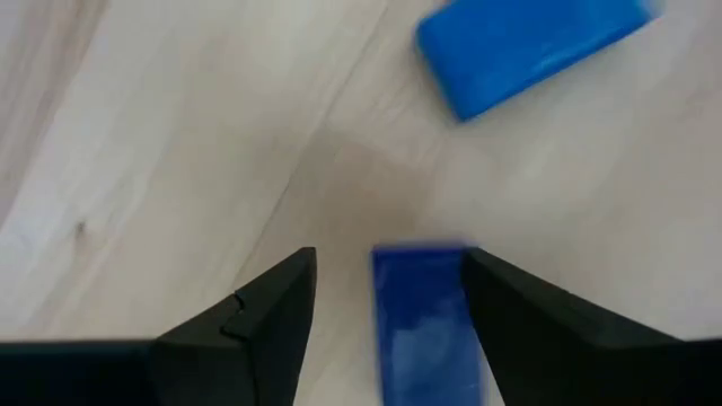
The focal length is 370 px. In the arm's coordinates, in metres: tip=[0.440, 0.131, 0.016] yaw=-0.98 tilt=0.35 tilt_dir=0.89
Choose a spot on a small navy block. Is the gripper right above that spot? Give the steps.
Small navy block: at (423, 321)
Going straight down, the gripper lands at: (394, 257)
Gap right in the image ≈ 0.010 m
Gap up in the image ≈ -0.020 m
Image right, in the arm's axes = (cos(yaw), sin(yaw)) = (cos(-0.98), sin(-0.98)) = (0.557, -0.830)
Image up, in the arm's axes = (-sin(yaw), cos(yaw)) = (0.830, 0.557)
Move = gap right × image right + gap up × image up = 0.010 × (0.557, -0.830) + (-0.020) × (0.830, 0.557) = (-0.011, -0.019) m
New position = tip + move = (0.440, 0.131) + (-0.011, -0.019) = (0.429, 0.112) m
Distance to move = √((-0.011)² + (-0.019)²) = 0.022 m
Lined up (within 0.02 m)? 0.022 ≥ 0.02, so no
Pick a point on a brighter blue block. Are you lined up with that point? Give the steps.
Brighter blue block: at (530, 45)
Going straight down, the gripper lands at: (394, 257)
Gap right in the image ≈ 0.041 m
Gap up in the image ≈ 0.065 m
Image right, in the arm's axes = (cos(yaw), sin(yaw)) = (cos(-0.98), sin(-0.98)) = (0.557, -0.830)
Image up, in the arm's axes = (-sin(yaw), cos(yaw)) = (0.830, 0.557)
Move = gap right × image right + gap up × image up = 0.041 × (0.557, -0.830) + 0.065 × (0.830, 0.557) = (0.077, 0.002) m
New position = tip + move = (0.440, 0.131) + (0.077, 0.002) = (0.517, 0.133) m
Distance to move = √(0.077² + 0.002²) = 0.077 m
Lined up (within 0.02 m)? 0.077 ≥ 0.02, so no
